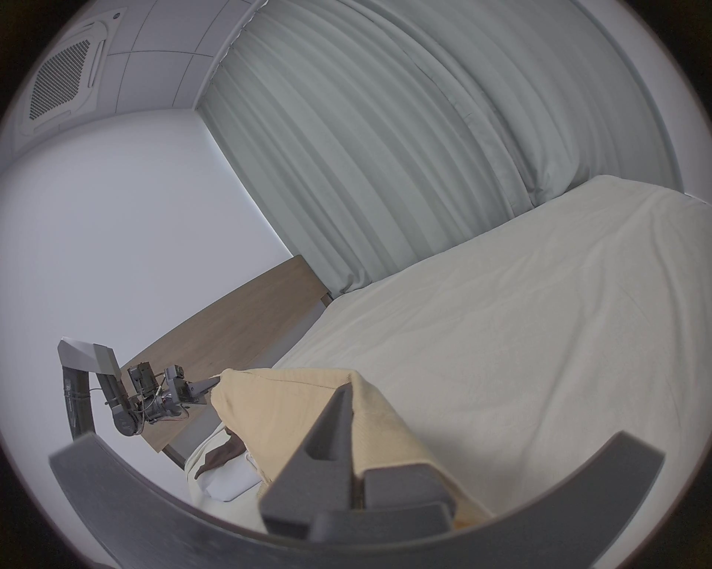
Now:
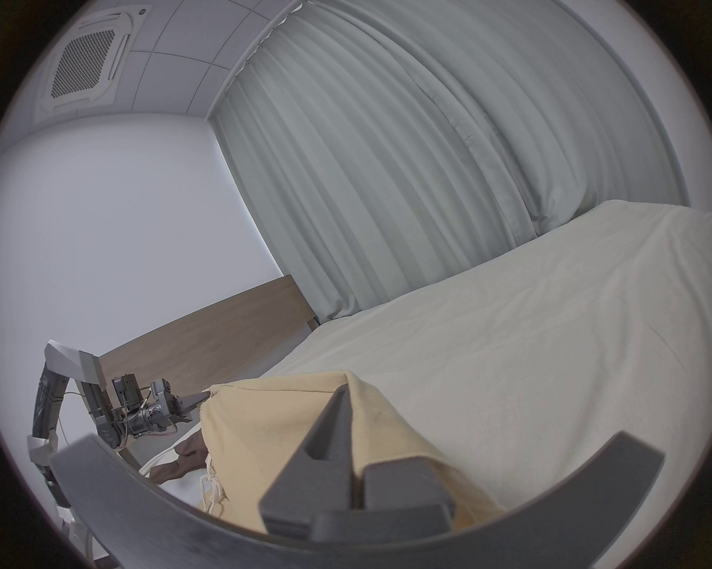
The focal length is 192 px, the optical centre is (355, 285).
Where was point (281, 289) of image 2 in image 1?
[293, 269]
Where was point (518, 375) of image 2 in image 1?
[519, 323]
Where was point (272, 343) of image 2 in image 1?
[292, 321]
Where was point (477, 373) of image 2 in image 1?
[487, 323]
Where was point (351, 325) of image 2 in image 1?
[366, 297]
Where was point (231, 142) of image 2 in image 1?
[223, 129]
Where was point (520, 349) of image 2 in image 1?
[520, 304]
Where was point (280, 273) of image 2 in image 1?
[290, 254]
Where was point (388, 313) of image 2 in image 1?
[400, 283]
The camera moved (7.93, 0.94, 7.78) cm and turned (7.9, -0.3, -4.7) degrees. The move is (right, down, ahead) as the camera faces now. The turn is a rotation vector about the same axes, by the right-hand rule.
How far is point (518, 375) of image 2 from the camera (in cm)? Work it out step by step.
In image 1: (519, 323)
Lens distortion: too large to triangulate
Depth by eye ≈ 21.8 cm
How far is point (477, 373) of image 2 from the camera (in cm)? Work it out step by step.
In image 1: (487, 323)
Lens distortion: too large to triangulate
Depth by eye ≈ 28.1 cm
